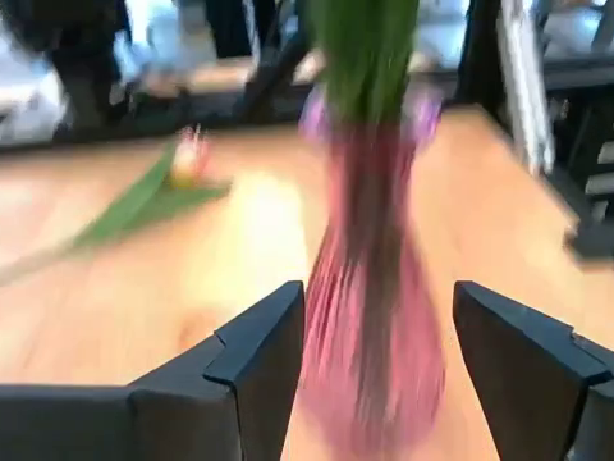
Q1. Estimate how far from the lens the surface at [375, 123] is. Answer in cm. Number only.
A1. 10.3

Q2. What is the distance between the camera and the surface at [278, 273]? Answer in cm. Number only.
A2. 26.7

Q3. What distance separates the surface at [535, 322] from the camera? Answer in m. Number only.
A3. 0.075

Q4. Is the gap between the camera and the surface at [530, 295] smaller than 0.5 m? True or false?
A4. True.

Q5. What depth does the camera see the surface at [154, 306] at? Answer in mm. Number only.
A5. 257

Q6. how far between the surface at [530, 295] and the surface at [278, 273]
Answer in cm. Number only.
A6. 15.3

